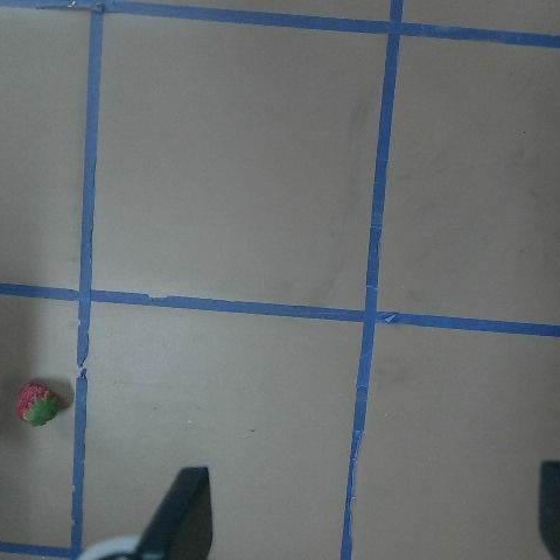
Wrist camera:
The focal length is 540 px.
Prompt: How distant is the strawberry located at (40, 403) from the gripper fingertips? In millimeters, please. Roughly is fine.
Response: 385 mm

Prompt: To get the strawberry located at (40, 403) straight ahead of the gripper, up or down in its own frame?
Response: down

